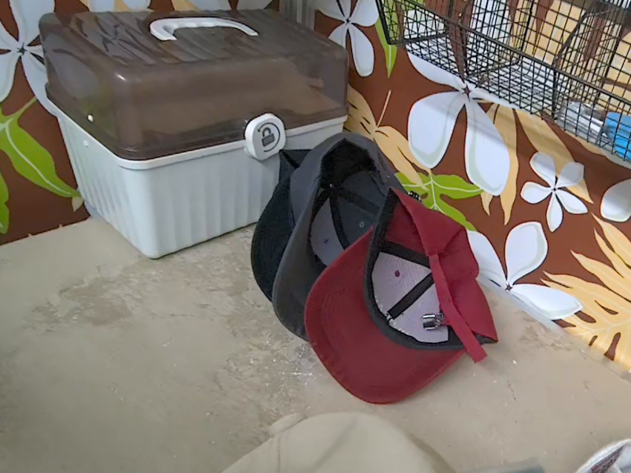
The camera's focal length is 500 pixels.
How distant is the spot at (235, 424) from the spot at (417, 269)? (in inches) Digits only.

11.6

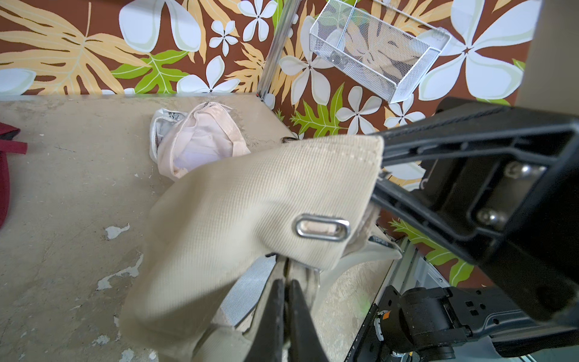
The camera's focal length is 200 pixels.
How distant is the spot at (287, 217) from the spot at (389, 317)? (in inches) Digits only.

16.6

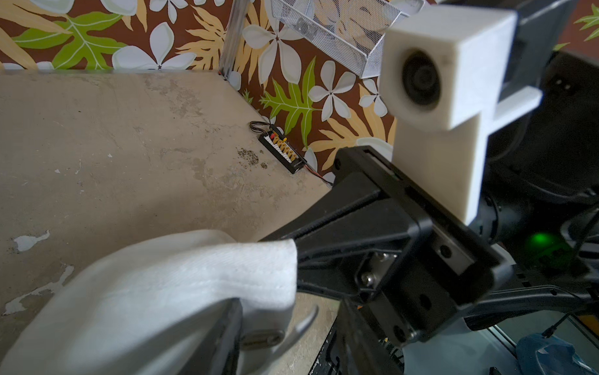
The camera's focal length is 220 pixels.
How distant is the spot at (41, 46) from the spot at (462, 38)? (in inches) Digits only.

27.5

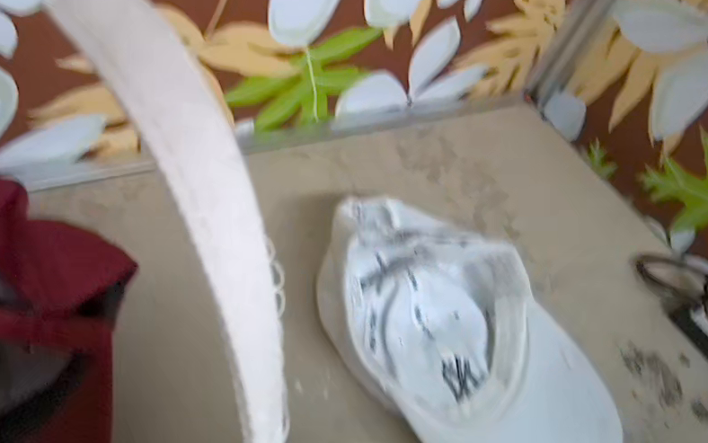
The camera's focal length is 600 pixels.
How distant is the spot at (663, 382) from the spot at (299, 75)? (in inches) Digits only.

17.2

